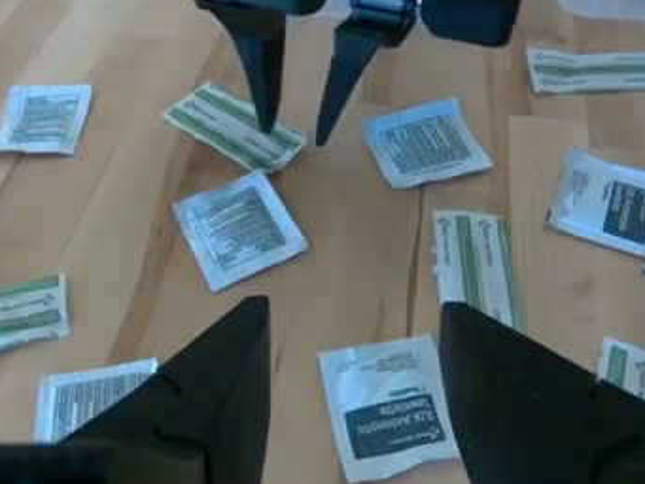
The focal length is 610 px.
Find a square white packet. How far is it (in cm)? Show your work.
Location: (383, 382)
Endpoints: (374, 345), (402, 471)
Size in the image = sqrt((402 - 374)^2 + (471 - 345)^2) = 129 px
Real size ≈ 5.2 cm
Distance = focal length * real size / size in the image = 610 * 5.2 / 129 = 24.6 cm
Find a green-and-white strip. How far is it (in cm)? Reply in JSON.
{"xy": [210, 116], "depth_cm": 36.4}
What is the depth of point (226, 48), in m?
0.403
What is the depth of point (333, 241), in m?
0.303
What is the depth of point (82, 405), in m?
0.258
